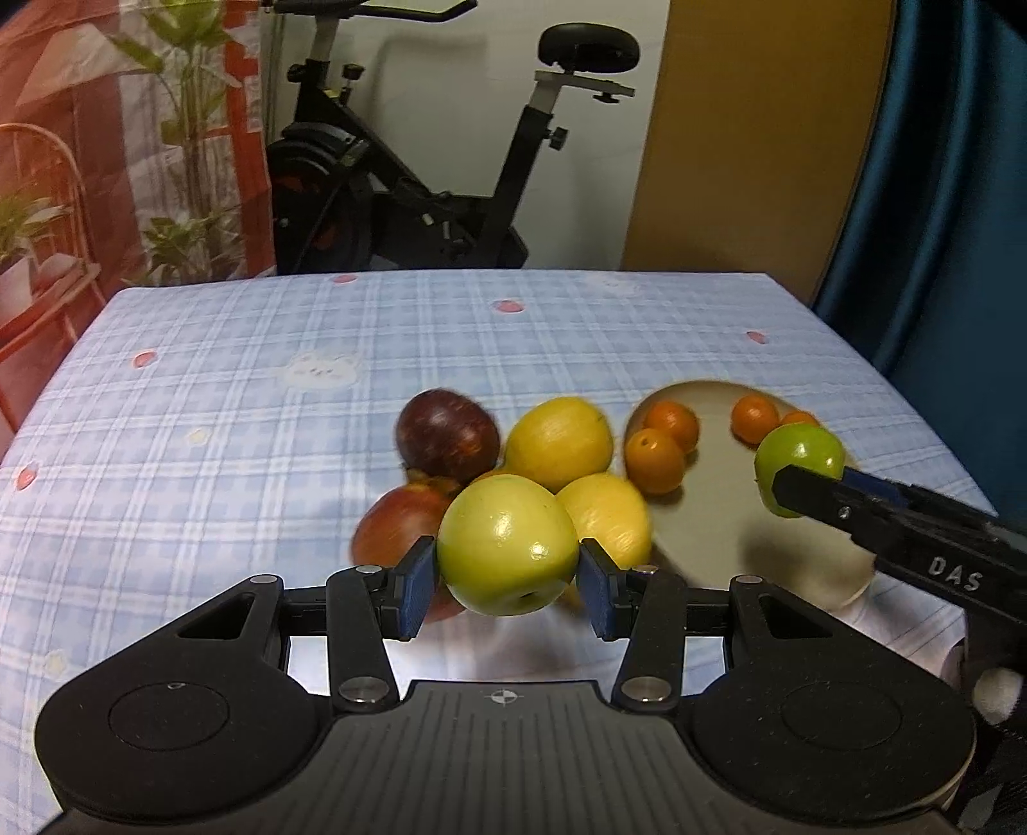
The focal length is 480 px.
Please compare the blue checked cloth and the exercise bike and say which is nearer to the camera. Answer: the blue checked cloth
Estimate depth: the plate at (714, 532). Measure in metres. Answer: 0.272 m
How wide should I open the fingers to get around the green apple at (508, 540) in metres? Answer: 0.043 m
distance camera the green apple at (508, 540)
Measure in metres. Answer: 0.133 m
